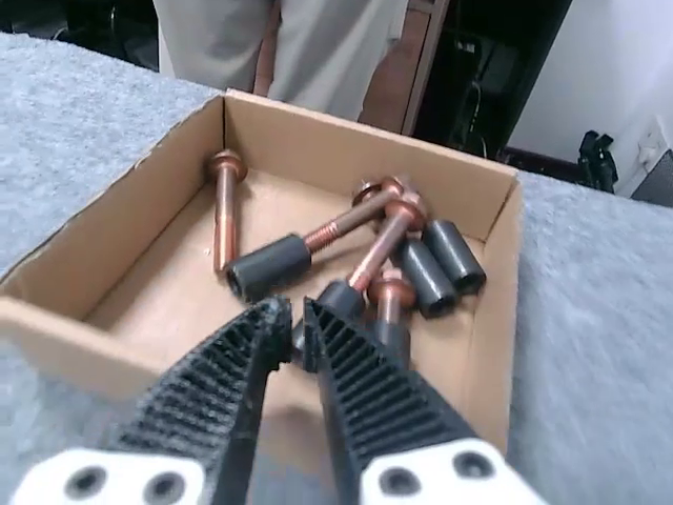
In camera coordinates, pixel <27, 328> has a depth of 0.145 m.
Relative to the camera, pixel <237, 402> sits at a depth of 0.095 m.
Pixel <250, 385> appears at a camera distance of 0.102 m.
